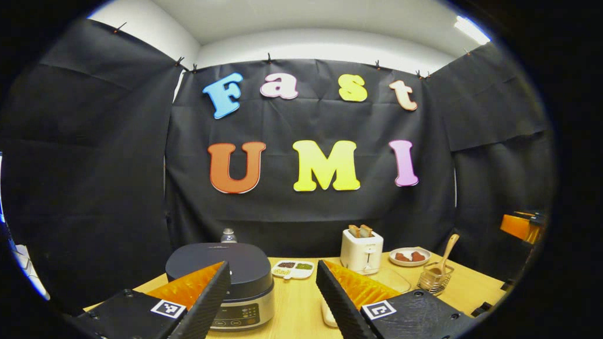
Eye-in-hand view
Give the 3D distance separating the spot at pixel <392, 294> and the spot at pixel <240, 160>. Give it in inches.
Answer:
about 34.6in
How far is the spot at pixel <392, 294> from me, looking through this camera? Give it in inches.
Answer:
about 2.9in
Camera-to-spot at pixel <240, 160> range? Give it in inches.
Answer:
about 34.2in
